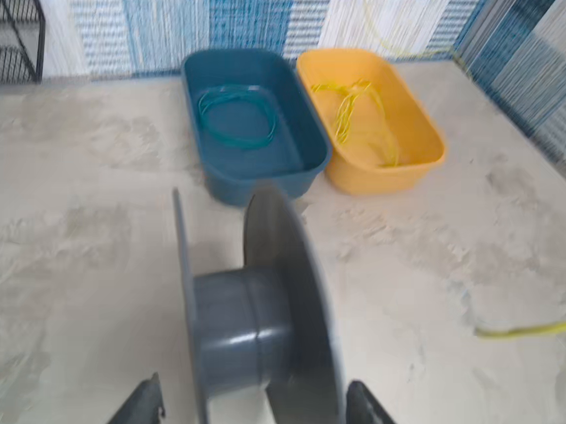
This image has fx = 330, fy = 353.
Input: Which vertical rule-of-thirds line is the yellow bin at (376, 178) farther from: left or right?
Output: left
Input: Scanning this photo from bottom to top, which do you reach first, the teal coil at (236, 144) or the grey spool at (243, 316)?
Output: the grey spool
